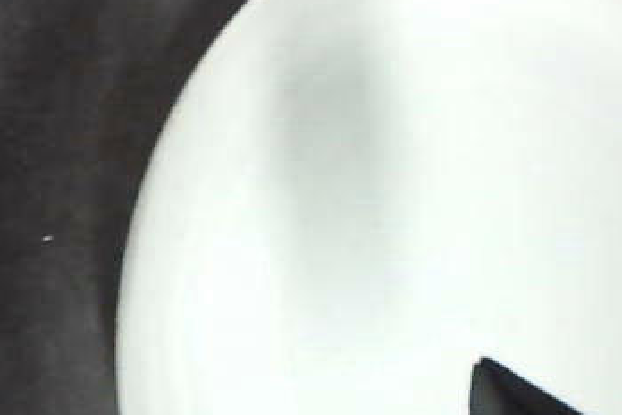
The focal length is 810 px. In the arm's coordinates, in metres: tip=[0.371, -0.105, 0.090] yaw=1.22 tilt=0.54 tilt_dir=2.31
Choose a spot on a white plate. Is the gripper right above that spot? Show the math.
White plate: at (488, 126)
Where the gripper would land: (166, 357)
Error right in the image ≈ 0.087 m
Error up in the image ≈ 0.055 m
Image right, in the arm's axes = (cos(yaw), sin(yaw)) = (cos(1.22), sin(1.22)) = (0.344, 0.939)
Image up, in the arm's axes = (-sin(yaw), cos(yaw)) = (-0.939, 0.344)
Move = error right * image right + error up * image up = 0.087 * (0.344, 0.939) + 0.055 * (-0.939, 0.344) = (-0.022, 0.101) m
Goal = tip + move = (0.371, -0.105) + (-0.022, 0.101) = (0.349, -0.004) m
Length of the move = sqrt((-0.022)^2 + 0.101^2) = 0.103 m
Lined up (within 0.02 m)? 0.103 >= 0.02, so no
